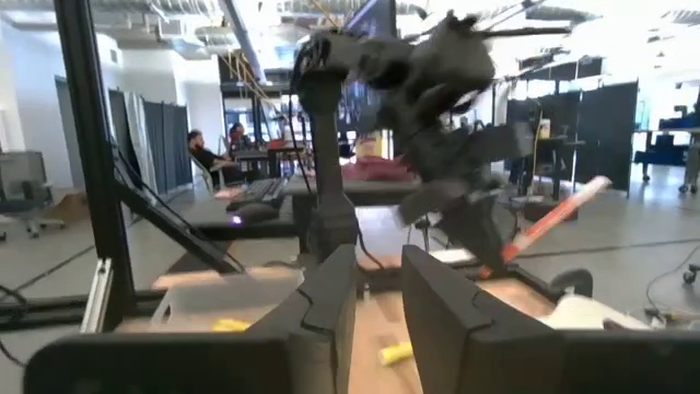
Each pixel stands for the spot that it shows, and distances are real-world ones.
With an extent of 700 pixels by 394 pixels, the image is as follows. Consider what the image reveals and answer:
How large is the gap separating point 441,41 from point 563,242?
145.88 inches

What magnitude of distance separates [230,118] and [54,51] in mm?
2331

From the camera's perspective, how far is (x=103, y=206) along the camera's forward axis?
54.1cm

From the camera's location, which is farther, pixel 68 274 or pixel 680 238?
pixel 680 238

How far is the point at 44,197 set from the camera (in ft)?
13.082

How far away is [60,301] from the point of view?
2.001ft

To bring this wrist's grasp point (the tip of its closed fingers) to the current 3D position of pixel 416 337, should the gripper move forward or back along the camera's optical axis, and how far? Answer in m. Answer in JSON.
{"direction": "back", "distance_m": 0.018}

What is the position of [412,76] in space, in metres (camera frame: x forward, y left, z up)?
(0.336, -0.062, 0.117)

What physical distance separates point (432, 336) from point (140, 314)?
2.118 ft

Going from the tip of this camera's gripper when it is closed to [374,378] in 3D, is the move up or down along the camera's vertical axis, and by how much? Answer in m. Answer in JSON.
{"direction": "down", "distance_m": 0.201}

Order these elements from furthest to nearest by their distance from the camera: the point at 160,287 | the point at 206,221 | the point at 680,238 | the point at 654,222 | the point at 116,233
the point at 654,222 > the point at 680,238 > the point at 206,221 > the point at 160,287 > the point at 116,233

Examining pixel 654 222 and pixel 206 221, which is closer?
pixel 206 221

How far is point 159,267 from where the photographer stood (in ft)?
9.794

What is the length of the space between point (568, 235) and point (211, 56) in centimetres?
495.6

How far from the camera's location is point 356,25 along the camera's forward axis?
0.981m

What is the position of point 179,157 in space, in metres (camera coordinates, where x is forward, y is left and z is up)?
(5.053, 2.388, 0.599)

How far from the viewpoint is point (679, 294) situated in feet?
7.679

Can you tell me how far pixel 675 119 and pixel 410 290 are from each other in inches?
236.52

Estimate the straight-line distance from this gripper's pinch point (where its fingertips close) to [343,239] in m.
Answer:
0.524

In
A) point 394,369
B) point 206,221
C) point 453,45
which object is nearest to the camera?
point 453,45

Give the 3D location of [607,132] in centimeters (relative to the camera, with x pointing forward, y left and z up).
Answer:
(446.4, -331.0, 83.8)

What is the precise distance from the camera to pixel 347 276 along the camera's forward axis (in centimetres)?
8.1

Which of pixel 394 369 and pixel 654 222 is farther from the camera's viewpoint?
pixel 654 222

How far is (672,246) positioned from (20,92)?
7.062 m

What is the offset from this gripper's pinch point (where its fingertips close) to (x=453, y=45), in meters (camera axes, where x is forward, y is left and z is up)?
(0.201, -0.083, 0.153)

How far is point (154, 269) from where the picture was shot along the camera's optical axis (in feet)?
9.628

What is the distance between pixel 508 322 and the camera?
0.203 ft
